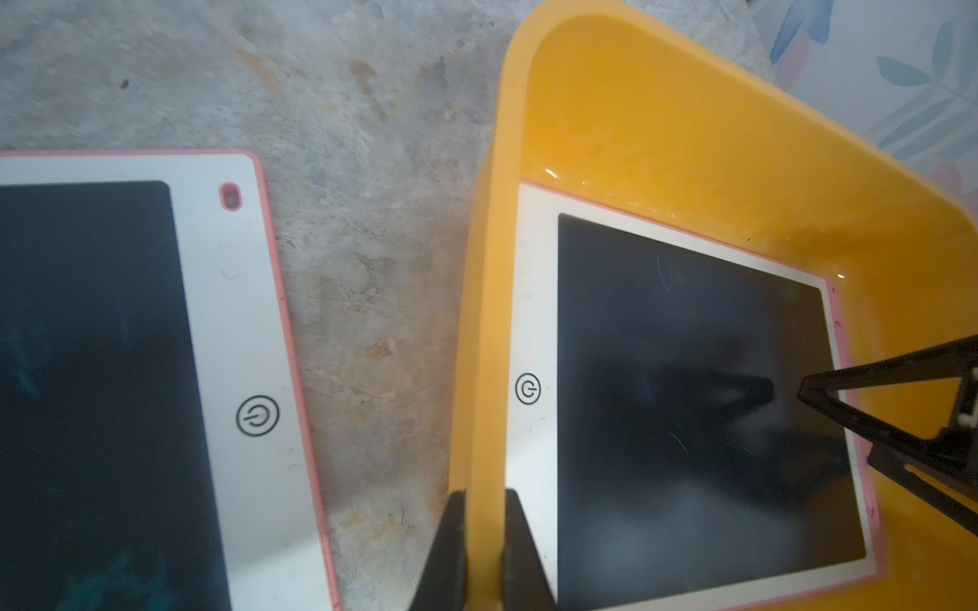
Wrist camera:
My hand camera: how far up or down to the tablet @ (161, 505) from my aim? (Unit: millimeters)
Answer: down: 9 mm
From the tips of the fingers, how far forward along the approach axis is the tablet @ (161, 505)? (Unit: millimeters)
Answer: 6 mm
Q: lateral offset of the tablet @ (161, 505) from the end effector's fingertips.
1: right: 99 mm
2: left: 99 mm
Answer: 2: left: 99 mm
